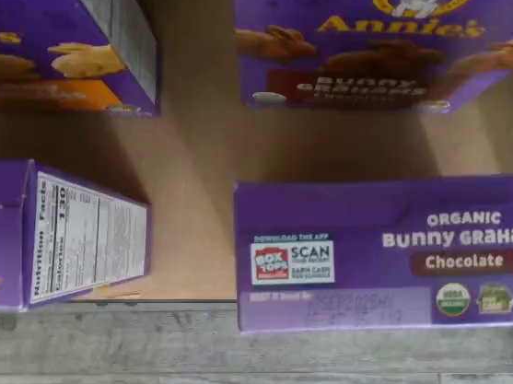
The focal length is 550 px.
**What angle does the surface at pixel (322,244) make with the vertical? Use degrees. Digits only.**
86

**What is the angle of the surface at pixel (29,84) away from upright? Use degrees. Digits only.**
2

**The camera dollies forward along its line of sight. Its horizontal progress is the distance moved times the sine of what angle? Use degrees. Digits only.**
3

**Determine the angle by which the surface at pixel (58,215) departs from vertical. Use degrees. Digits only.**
1

